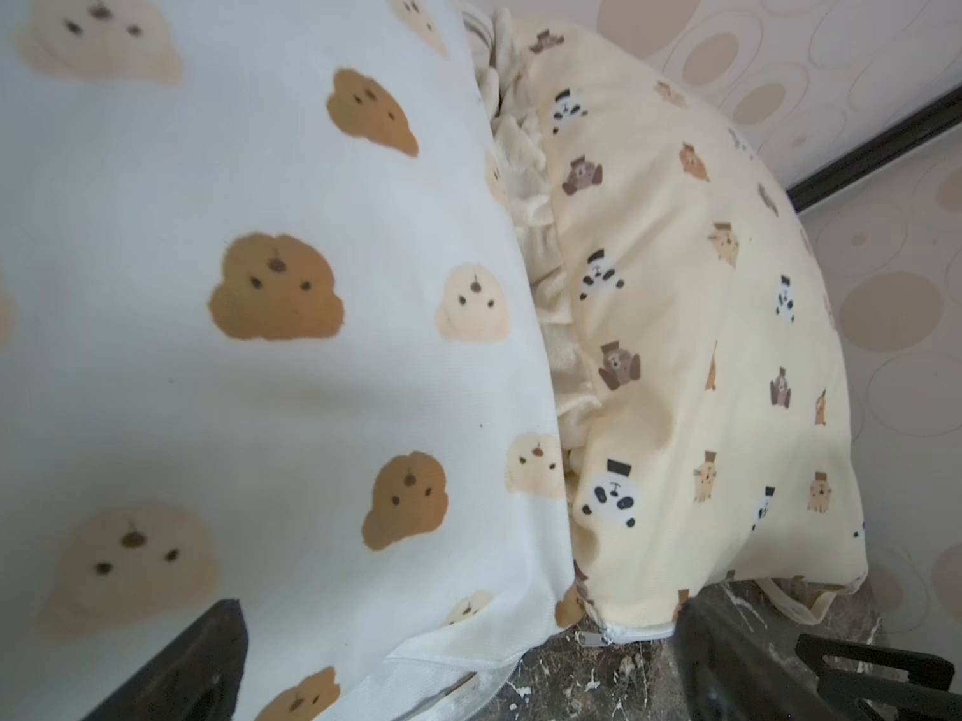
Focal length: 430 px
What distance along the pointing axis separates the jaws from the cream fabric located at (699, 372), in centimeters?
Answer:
Estimated 17 centimeters.
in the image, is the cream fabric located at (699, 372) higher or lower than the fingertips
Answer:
In the image, the cream fabric located at (699, 372) appears higher than the fingertips.
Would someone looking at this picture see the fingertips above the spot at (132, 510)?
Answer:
No.
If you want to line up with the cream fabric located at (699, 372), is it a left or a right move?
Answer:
Right for the cream fabric located at (699, 372).
